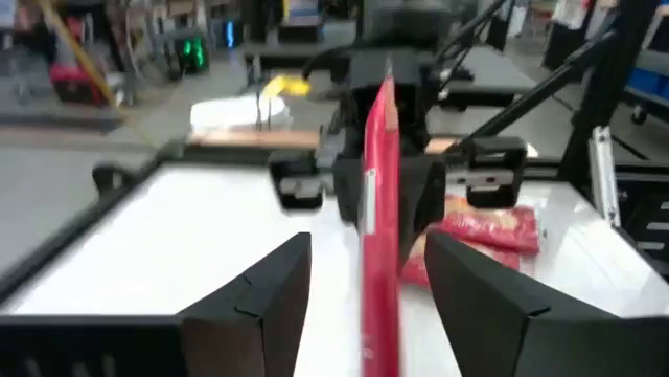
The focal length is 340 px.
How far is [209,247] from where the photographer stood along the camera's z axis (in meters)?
0.43

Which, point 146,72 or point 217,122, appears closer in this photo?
point 217,122

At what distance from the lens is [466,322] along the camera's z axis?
3.08 inches

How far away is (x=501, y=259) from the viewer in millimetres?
389

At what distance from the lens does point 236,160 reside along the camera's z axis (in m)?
0.62

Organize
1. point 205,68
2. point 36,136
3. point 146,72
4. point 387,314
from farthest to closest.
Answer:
point 205,68, point 146,72, point 36,136, point 387,314

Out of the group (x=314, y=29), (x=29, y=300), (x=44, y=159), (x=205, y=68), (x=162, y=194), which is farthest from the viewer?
(x=205, y=68)

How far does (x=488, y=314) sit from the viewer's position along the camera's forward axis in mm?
69

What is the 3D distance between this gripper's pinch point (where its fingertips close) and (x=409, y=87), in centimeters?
14.4

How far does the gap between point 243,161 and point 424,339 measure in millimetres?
439

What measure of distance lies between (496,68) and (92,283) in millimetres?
1074

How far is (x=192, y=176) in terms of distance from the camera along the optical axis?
23.34 inches

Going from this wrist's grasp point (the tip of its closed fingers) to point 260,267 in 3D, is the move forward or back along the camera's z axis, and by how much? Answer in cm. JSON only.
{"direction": "back", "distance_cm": 3.0}

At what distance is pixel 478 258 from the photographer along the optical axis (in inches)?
3.27

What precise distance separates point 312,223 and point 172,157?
0.33m

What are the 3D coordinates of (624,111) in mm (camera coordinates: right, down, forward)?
(2693, -752, 3135)

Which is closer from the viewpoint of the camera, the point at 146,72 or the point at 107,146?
the point at 107,146

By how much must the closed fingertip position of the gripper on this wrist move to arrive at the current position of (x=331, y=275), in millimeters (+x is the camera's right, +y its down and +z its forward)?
(-16, 78, 283)

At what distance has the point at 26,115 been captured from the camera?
3388 mm

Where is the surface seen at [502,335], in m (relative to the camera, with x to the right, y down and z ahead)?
(0.032, 0.027, 0.064)

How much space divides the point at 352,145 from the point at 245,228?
26.6 cm

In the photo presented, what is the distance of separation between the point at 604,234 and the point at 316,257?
38.7 cm

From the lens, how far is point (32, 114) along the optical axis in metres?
3.42

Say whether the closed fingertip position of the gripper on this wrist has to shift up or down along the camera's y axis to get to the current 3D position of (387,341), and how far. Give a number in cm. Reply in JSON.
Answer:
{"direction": "down", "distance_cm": 2.9}

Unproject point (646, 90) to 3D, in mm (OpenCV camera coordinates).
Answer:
(2285, -747, 2474)

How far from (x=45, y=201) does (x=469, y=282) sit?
8.859ft
